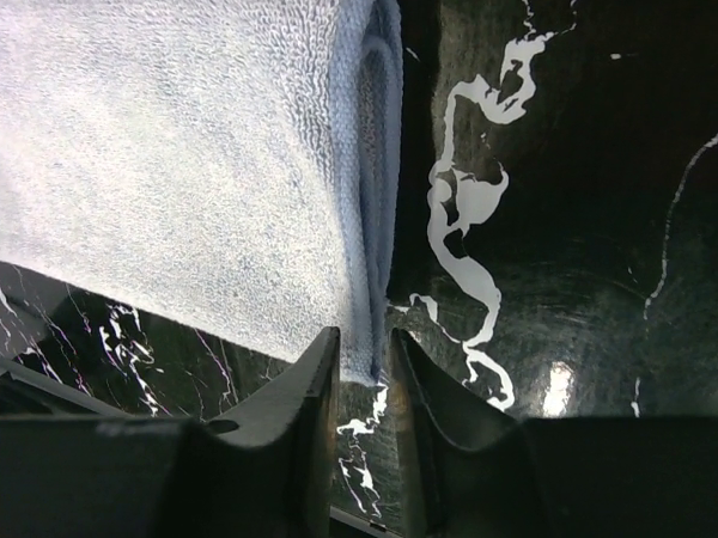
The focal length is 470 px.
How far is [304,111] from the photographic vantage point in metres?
0.116

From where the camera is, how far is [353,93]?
0.110 meters

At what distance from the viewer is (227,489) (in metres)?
0.049

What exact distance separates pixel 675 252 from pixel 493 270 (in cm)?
4.8

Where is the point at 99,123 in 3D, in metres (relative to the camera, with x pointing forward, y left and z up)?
(0.165, 0.090, 0.051)

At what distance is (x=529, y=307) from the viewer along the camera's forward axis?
0.146 m

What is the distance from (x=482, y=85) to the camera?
12.0 cm

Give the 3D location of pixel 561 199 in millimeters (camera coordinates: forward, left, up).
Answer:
(125, -55, 19)

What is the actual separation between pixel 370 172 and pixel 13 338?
372mm

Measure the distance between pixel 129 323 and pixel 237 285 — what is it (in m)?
0.132

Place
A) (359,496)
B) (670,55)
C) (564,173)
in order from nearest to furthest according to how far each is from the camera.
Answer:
(670,55), (564,173), (359,496)

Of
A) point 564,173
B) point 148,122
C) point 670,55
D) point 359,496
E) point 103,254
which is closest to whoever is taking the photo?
point 670,55

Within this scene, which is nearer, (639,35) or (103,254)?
(639,35)

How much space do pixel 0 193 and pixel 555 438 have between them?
26.7cm

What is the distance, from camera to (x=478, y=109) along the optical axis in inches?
4.88

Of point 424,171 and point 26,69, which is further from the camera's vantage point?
point 26,69

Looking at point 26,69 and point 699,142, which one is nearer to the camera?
point 699,142

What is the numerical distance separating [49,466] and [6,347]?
446 mm

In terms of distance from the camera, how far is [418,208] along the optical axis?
14.7 centimetres

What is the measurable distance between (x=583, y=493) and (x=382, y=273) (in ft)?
0.392

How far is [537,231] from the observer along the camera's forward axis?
132 mm

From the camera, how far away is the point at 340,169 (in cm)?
12.0

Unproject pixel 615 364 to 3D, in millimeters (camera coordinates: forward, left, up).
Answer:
(142, -80, -29)
